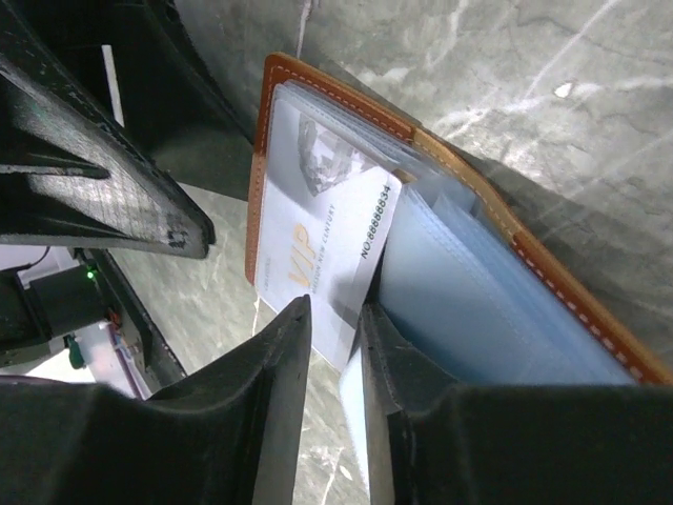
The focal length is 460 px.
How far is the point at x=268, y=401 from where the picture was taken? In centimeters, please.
around 8.6cm
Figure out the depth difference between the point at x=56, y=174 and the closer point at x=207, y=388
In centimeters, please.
around 6.1cm
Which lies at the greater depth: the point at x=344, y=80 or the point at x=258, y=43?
the point at x=258, y=43
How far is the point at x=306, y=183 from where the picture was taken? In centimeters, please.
around 14.6cm
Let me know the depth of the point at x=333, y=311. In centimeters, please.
around 15.7cm
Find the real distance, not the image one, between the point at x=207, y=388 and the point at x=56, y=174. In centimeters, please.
around 9.8cm
